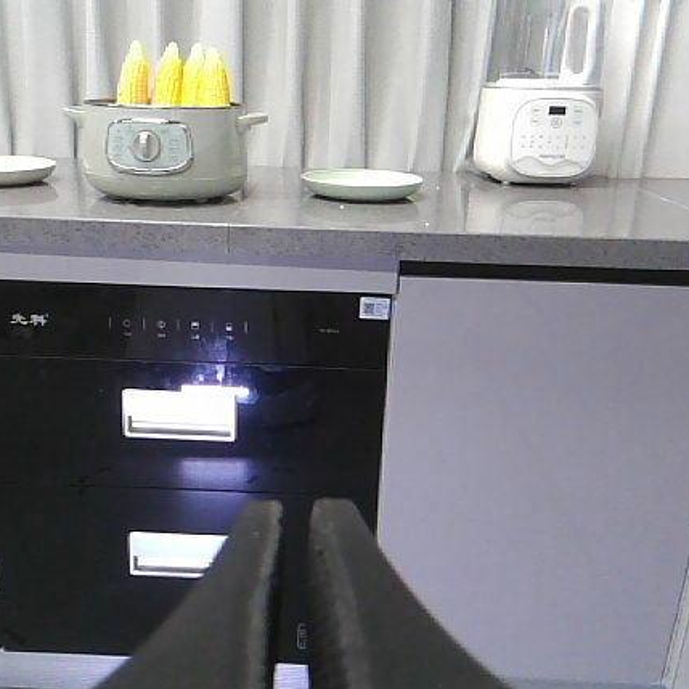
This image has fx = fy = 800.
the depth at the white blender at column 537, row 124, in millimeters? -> 1375 millimeters
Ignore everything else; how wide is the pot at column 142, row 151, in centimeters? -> 13 centimeters
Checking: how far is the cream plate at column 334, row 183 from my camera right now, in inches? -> 47 inches
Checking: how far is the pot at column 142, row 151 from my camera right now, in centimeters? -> 109 centimeters
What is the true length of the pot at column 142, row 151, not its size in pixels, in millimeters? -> 238 millimeters
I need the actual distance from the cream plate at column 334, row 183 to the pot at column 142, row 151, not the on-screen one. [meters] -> 0.29 meters
